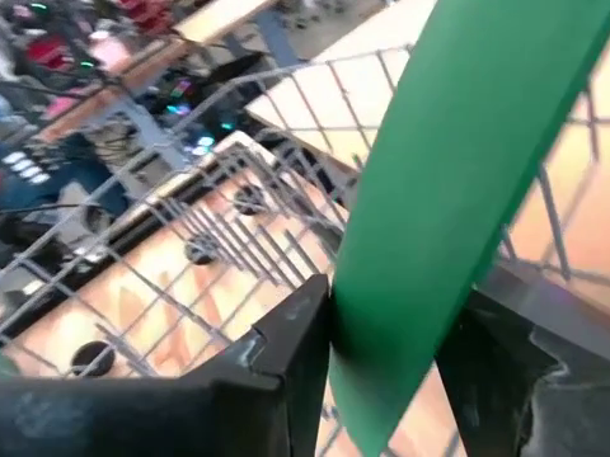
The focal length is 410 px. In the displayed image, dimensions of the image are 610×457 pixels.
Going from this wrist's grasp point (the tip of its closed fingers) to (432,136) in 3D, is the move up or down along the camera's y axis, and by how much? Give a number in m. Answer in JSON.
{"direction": "up", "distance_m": 0.034}

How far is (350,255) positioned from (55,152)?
7.870ft

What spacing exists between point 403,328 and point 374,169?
0.03 metres

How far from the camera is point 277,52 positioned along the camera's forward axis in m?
2.25

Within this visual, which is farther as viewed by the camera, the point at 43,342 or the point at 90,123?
the point at 90,123

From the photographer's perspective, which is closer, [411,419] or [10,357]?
[411,419]

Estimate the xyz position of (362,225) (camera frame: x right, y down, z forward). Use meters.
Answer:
(0.012, -0.001, 0.083)

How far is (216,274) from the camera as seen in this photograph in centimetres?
53.5

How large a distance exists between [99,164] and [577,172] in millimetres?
2353

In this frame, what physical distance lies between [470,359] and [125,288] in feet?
2.07

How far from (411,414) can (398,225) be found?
0.787 ft

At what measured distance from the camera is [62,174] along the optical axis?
2159 mm

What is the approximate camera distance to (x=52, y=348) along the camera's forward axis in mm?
599

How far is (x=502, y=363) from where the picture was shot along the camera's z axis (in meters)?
0.06

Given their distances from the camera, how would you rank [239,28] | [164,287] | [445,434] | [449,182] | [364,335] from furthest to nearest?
[239,28] → [164,287] → [445,434] → [364,335] → [449,182]

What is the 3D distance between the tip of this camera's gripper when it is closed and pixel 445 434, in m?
0.20

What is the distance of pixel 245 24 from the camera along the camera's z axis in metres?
2.00

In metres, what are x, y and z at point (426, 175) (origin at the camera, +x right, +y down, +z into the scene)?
(0.021, -0.009, 0.070)

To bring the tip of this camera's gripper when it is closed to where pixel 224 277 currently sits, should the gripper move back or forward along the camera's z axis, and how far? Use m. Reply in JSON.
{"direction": "forward", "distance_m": 0.415}

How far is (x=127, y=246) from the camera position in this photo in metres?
0.73

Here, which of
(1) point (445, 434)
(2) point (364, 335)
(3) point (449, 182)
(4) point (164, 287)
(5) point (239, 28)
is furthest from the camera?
(5) point (239, 28)

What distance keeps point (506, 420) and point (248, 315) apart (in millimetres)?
397

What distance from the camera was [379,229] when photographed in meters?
0.08

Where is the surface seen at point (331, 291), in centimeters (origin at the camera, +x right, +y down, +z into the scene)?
(0.6, 1.5, 9.9)

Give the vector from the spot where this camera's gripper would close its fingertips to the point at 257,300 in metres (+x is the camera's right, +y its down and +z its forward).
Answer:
(-0.070, 0.060, 0.349)

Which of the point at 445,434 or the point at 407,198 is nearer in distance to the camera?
the point at 407,198

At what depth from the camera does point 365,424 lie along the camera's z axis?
0.10 meters
